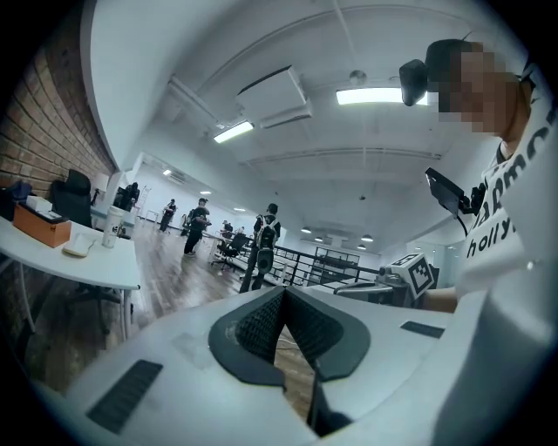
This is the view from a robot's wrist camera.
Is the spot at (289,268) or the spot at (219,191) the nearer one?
That would be the spot at (289,268).

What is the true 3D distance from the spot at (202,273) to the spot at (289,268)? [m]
approx 2.02m

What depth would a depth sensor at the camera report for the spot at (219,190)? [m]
3.94m from the camera.

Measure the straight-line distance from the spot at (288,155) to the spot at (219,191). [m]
Roughly 2.40m.

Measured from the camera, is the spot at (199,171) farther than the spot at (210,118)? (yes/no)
yes

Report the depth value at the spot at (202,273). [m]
Estimated at 2.38m.

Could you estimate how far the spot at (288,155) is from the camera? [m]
Its depth is about 3.33m.

